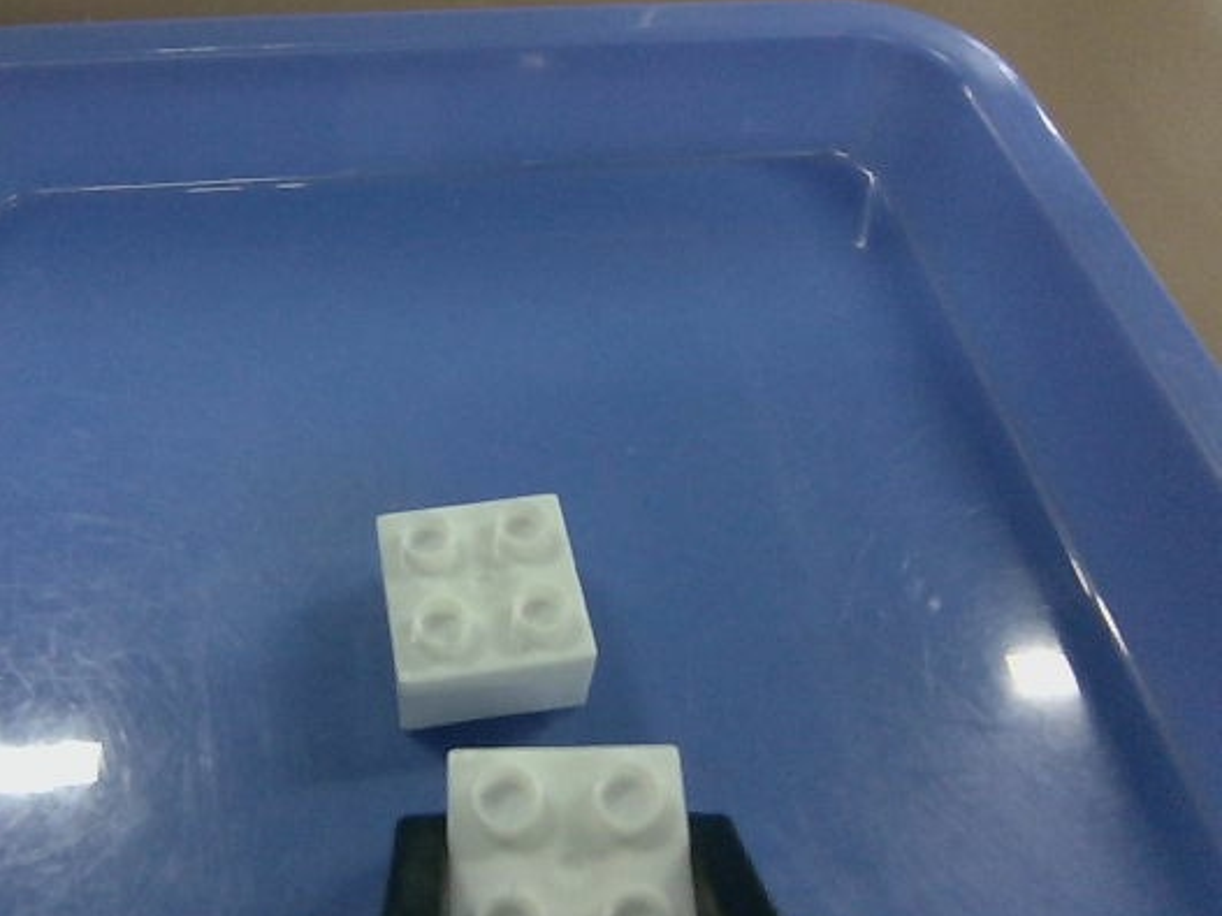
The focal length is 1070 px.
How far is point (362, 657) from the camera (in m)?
0.19
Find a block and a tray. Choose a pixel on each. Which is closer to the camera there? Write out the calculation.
Block: pixel (488, 615), depth ~ 17.3 cm
Tray: pixel (133, 309), depth ~ 23.6 cm
Comparison: 17.3 < 23.6
Closer to the camera: block
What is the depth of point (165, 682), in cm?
18.5
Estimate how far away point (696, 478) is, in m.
0.21
